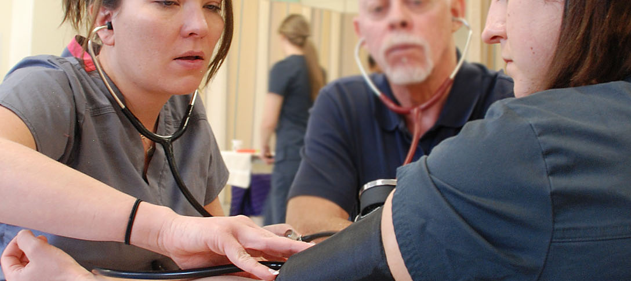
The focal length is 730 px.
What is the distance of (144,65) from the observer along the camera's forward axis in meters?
1.04

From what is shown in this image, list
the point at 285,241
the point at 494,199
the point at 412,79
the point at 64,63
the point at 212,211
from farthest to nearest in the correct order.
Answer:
the point at 412,79 > the point at 212,211 > the point at 64,63 > the point at 285,241 > the point at 494,199

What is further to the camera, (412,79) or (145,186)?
(412,79)

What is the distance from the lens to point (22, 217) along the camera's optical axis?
0.82 m

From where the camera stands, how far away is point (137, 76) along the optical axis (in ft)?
3.46

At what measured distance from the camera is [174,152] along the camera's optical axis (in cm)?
116

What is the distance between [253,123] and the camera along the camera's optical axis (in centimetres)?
537

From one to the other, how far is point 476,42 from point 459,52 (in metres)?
0.06

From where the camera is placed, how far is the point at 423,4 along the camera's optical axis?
1.67 metres

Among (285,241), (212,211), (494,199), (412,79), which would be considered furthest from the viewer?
(412,79)

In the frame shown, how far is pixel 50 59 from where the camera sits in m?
1.02

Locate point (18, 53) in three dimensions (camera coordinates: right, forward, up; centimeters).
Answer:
(-210, 500, 62)

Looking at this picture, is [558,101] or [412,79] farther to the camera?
[412,79]

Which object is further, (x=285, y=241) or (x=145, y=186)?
(x=145, y=186)

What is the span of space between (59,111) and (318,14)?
17.0ft

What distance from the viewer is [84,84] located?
1.03 m

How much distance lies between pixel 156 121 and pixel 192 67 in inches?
5.6

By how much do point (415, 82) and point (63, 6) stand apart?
779mm

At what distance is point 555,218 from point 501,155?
2.5 inches

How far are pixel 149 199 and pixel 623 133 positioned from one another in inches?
26.7

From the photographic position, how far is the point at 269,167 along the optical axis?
13.1 feet

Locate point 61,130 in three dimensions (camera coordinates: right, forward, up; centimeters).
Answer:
(-34, 95, 1)

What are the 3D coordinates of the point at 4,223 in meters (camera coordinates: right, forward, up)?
(-0.41, 0.94, -0.11)
